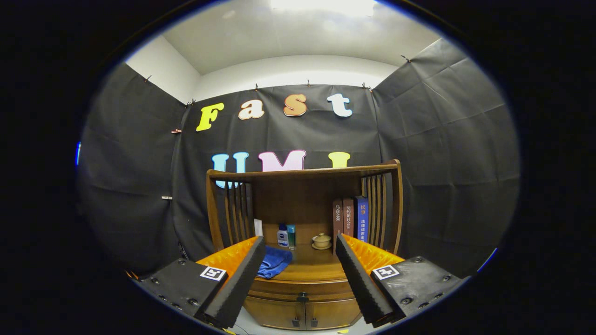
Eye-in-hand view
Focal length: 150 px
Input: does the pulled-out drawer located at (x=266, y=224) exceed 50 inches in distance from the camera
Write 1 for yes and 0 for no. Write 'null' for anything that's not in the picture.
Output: null
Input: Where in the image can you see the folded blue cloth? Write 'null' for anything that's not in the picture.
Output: (x=274, y=262)
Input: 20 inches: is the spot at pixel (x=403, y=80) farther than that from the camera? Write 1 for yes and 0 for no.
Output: 1
